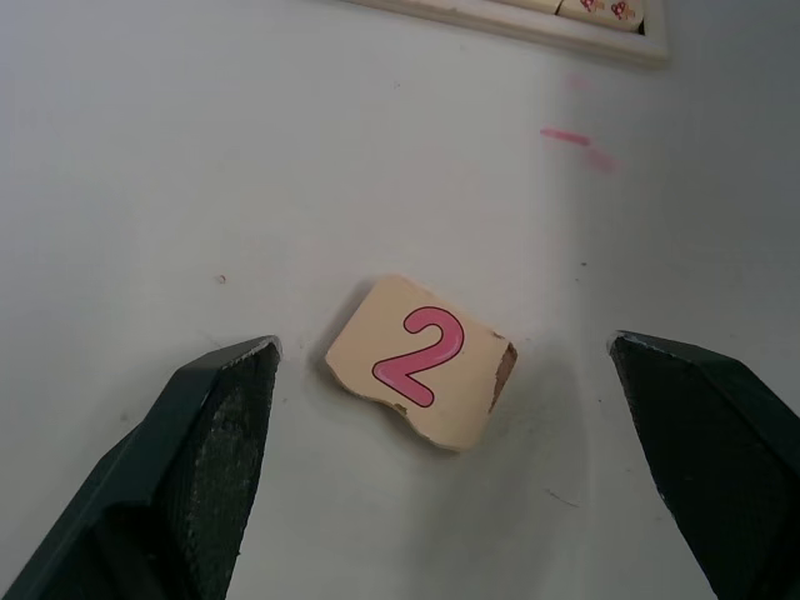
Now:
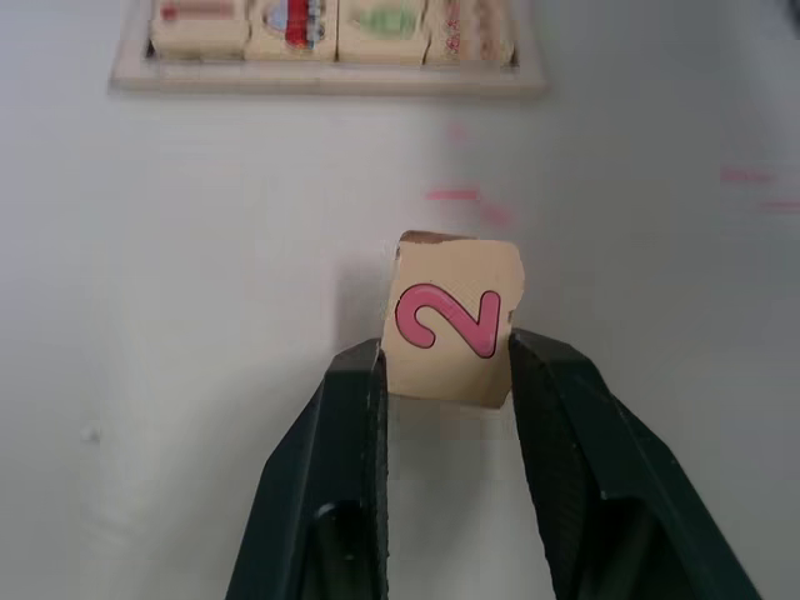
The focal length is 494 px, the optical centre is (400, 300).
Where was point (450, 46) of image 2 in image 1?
[583, 4]
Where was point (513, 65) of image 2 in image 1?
[639, 33]
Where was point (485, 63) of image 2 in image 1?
[615, 21]
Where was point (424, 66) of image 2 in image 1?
[556, 16]
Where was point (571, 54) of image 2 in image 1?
[696, 33]
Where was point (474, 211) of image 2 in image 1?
[585, 157]
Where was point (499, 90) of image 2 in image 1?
[622, 53]
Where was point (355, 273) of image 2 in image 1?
[469, 188]
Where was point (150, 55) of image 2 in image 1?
out of view
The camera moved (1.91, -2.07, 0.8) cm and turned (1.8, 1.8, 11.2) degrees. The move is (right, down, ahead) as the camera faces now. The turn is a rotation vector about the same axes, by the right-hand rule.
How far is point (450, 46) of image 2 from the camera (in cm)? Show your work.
Same point in image 1: (583, 4)
Lens distortion: small
Corrected for the turn = (583, 4) rotated by (-1.8, -1.8, -11.2) degrees = (505, 0)
Disparity in x = 505 − 450 = 55 px
Pixels from centre = 505 − 400 = 105 px
Depth = (focal length × move right − pixels from centre × move ahead) ÷ disparity = (494 × 1.91 − 105 × 0.8) ÷ 55 = (943.54 − 84) ÷ 55 = 859.54 ÷ 55 = 15.6 cm
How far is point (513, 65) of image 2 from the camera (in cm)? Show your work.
Same point in image 1: (639, 33)
Lens distortion: small
Corrected for the turn = (639, 33) rotated by (-1.8, -1.8, -11.2) degrees = (563, 18)
Disparity in x = 563 − 513 = 50 px
Pixels from centre = 563 − 400 = 163 px
Depth = (focal length × move right − pixels from centre × move ahead) ÷ disparity = (494 × 1.91 − 163 × 0.8) ÷ 50 = (943.54 − 130.4) ÷ 50 = 813.14 ÷ 50 = 16.3 cm
